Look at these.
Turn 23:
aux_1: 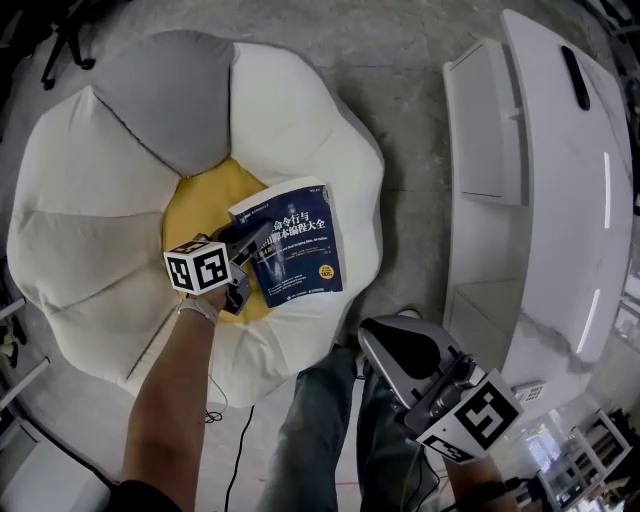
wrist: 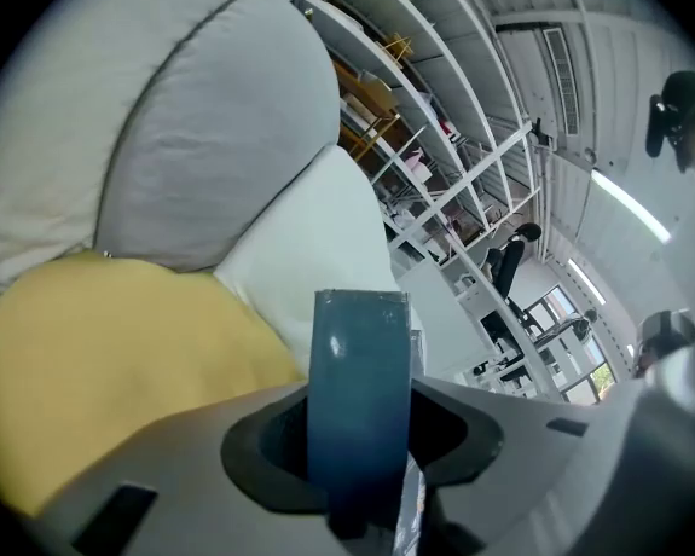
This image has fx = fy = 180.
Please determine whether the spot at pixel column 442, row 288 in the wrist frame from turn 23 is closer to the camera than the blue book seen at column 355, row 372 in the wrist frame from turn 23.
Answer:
nope
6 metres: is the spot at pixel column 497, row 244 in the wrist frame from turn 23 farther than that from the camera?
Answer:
nope
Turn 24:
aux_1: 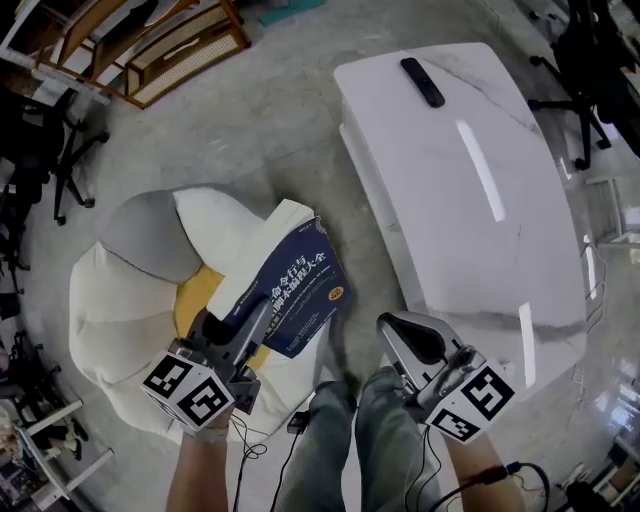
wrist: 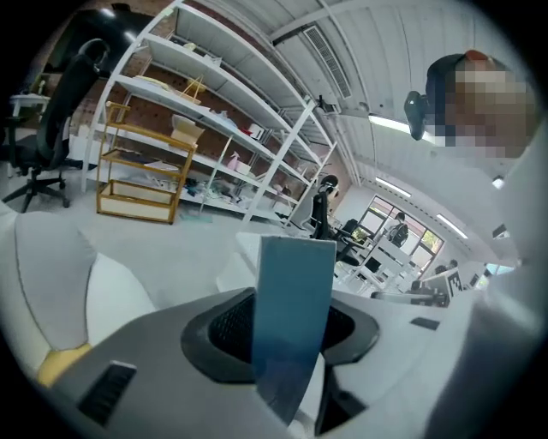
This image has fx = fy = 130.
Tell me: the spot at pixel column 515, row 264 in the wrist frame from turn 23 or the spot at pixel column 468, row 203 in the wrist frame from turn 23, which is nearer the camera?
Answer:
spot at pixel column 515, row 264 in the wrist frame from turn 23
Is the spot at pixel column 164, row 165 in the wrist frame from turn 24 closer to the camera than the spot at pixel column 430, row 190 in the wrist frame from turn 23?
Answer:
yep
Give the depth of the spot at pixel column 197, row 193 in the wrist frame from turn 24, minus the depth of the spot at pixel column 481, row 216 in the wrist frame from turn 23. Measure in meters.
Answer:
-0.47
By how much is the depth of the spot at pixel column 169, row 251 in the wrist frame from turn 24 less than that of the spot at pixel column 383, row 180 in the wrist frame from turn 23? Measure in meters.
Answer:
1.21
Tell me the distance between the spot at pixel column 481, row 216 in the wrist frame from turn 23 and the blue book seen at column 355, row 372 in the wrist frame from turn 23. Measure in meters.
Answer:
2.42
